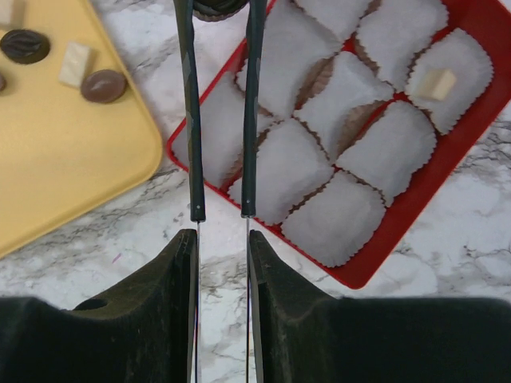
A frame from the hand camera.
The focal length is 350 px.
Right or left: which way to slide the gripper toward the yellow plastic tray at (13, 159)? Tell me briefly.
Left, no doubt.
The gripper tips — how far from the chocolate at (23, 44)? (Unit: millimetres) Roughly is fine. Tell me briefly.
Looks like 242 millimetres.
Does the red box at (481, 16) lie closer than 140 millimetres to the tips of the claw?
no
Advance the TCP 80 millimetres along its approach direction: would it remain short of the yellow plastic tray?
yes
